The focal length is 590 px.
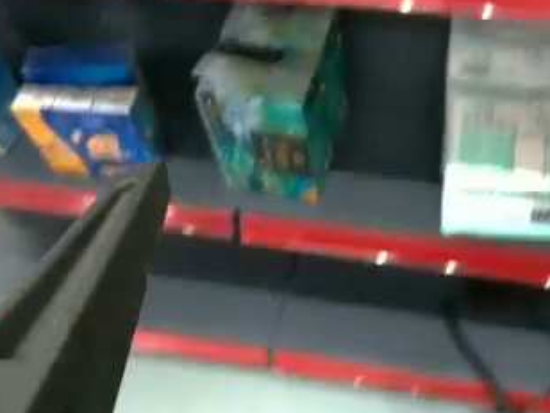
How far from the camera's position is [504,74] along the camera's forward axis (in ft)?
2.377

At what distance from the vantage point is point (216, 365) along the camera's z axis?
3.706ft

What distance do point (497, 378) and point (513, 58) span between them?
0.557 m

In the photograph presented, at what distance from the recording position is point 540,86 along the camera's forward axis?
2.342 feet

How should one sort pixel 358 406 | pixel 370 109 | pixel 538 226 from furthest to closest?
1. pixel 358 406
2. pixel 370 109
3. pixel 538 226

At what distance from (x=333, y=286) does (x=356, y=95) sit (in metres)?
0.389

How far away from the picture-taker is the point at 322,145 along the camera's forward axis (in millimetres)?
766

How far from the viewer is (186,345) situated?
1071mm

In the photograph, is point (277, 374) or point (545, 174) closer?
point (545, 174)

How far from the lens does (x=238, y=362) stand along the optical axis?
1066 mm

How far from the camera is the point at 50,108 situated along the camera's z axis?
767mm

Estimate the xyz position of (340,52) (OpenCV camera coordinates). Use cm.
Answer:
(9.1, -20.6, 78.2)

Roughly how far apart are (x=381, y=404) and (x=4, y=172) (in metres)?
0.728

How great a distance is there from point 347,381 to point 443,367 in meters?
0.171

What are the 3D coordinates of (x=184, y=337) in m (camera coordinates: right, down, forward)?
(-0.153, 0.231, 1.066)

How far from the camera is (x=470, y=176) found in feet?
2.351

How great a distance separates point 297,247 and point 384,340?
0.345 m

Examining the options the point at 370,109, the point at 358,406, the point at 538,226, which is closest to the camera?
the point at 538,226

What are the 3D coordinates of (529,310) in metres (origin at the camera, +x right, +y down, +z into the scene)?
(0.470, 0.192, 1.024)

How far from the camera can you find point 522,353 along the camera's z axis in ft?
3.250

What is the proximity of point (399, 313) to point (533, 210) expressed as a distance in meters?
0.412

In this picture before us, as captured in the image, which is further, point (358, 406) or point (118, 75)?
point (358, 406)
